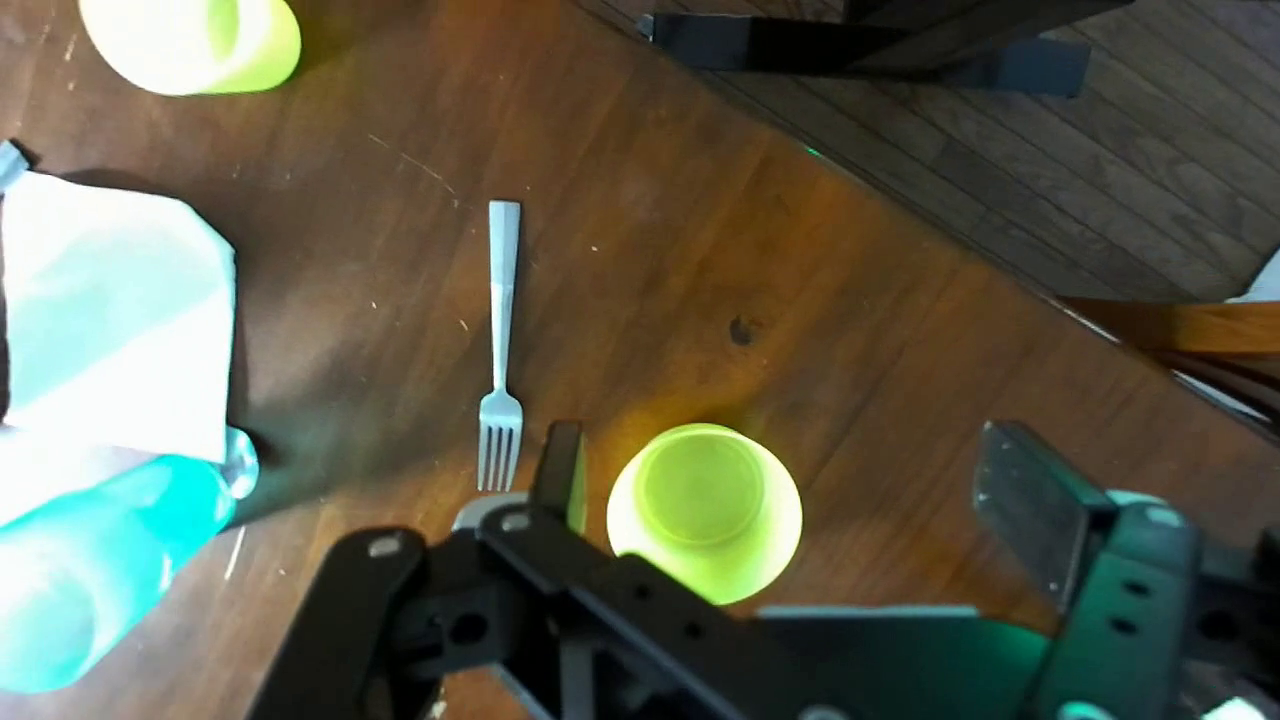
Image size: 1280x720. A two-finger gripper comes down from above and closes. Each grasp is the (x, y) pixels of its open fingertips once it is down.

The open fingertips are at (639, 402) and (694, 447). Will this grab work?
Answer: No

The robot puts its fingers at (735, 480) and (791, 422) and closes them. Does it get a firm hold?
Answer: Yes

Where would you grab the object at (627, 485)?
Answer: [[759, 492], [808, 485]]

